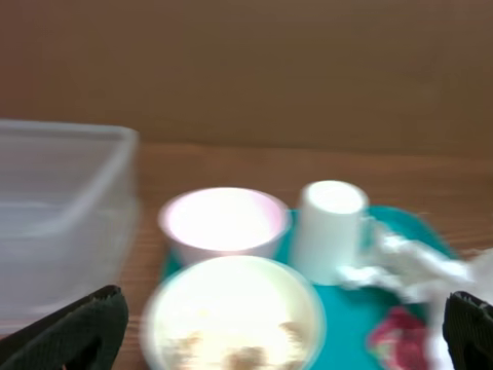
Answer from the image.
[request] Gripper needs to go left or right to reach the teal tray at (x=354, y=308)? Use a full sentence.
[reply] To reach the teal tray at (x=354, y=308), the hand has to go right.
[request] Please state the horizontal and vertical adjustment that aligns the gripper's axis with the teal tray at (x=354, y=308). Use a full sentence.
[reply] The sideways and vertical offset from the gripper's axis to the teal tray at (x=354, y=308) is 2.5 inches to the right and 6.5 inches down.
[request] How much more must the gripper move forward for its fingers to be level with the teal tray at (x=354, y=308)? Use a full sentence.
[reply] The approach-axis offset between the TCP and the teal tray at (x=354, y=308) is 6.1 inches.
